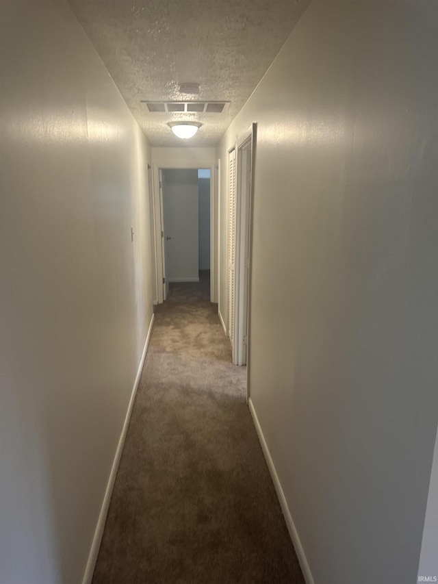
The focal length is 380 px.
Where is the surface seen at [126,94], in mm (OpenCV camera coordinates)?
(-643, -1382, 2680)

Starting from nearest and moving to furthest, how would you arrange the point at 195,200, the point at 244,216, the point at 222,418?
the point at 222,418, the point at 244,216, the point at 195,200

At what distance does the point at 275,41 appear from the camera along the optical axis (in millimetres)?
1805

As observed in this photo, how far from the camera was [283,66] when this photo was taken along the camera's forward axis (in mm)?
1882

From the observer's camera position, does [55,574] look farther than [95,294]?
No

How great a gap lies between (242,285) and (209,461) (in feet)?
5.64

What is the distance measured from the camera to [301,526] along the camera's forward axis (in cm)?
173

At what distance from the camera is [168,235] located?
7.20m

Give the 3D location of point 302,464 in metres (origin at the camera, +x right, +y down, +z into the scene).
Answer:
(0.37, 0.76, 1.70)

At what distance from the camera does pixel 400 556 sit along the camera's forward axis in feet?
3.03

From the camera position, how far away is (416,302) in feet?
2.73

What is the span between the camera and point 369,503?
106cm

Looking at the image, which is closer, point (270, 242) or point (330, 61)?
point (330, 61)

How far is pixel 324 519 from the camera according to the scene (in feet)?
4.69

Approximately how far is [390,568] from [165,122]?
3.66m

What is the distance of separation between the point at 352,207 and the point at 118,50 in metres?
1.52

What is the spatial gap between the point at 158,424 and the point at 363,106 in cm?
244

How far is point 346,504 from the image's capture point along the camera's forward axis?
4.02ft

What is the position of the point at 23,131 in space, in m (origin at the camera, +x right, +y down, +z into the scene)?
(-0.52, -0.43, 1.02)

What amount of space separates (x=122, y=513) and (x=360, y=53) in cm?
225

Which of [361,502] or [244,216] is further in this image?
[244,216]

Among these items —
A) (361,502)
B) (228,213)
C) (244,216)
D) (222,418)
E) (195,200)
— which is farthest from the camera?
(195,200)

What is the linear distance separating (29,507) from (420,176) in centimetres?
128
